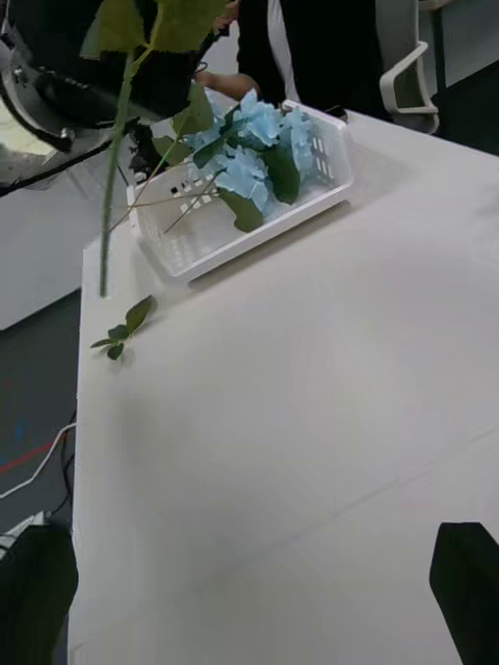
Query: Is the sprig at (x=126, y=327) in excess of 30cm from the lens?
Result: Yes.
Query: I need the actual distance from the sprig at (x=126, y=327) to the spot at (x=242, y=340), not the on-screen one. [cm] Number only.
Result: 22.4
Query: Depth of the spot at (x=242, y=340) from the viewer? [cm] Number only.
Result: 54.8
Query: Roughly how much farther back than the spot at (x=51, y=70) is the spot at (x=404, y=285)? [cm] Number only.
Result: 24.6
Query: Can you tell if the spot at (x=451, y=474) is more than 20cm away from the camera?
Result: Yes.
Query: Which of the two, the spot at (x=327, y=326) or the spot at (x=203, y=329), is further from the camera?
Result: spot at (x=203, y=329)
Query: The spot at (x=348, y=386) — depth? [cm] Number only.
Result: 43.2
